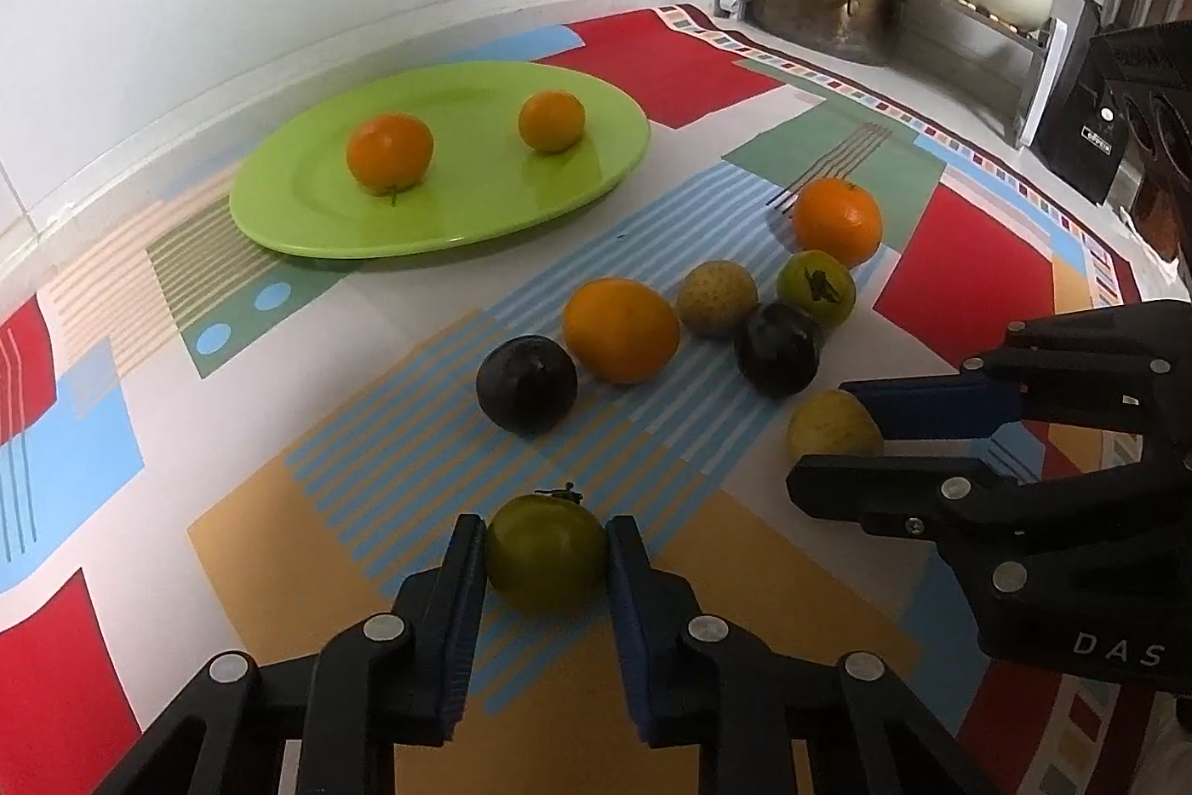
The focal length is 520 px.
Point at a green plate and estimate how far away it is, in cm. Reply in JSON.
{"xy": [297, 198], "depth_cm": 22.1}
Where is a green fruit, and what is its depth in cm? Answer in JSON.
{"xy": [543, 544], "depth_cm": 10.6}
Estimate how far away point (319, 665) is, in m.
0.067
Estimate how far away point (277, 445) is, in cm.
15.1
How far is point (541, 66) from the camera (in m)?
0.290
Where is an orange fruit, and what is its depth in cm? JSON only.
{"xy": [619, 325], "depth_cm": 14.4}
